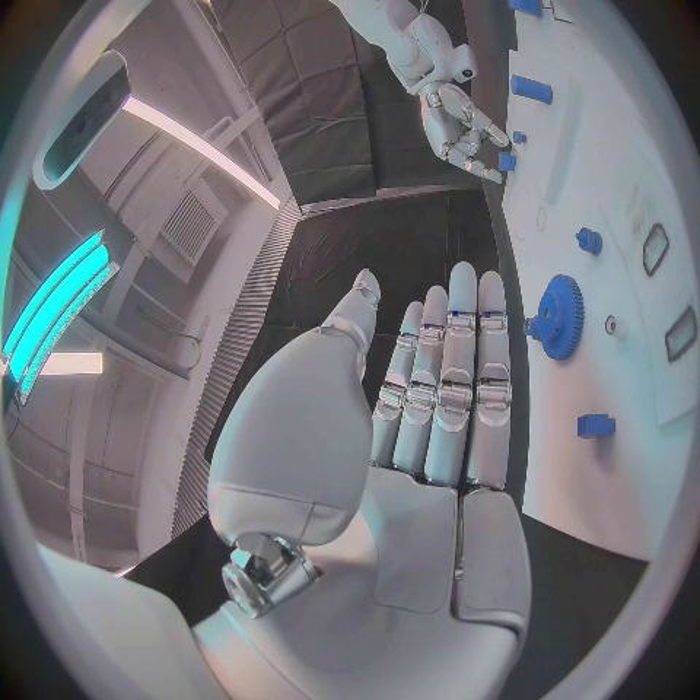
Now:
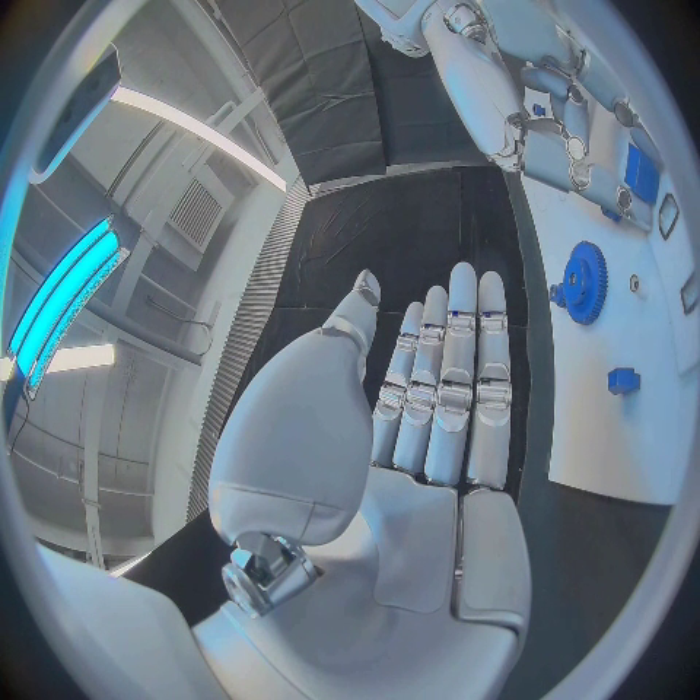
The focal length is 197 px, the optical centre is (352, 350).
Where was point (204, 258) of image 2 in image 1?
[196, 272]
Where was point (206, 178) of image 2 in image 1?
[201, 191]
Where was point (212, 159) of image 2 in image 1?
[207, 173]
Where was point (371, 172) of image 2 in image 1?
[361, 195]
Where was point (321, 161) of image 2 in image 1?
[313, 181]
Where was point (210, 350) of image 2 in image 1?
[198, 365]
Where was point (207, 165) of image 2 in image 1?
[202, 178]
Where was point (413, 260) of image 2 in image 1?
[400, 282]
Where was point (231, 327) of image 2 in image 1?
[219, 342]
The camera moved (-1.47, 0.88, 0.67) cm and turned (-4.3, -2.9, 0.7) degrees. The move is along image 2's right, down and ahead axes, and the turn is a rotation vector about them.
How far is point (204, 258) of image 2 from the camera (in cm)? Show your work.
In image 1: (196, 272)
Lens distortion: too large to triangulate
Depth ≈ 202.3 cm
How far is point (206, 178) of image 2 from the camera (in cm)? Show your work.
In image 1: (201, 191)
Lens distortion: too large to triangulate
Depth ≈ 159.0 cm
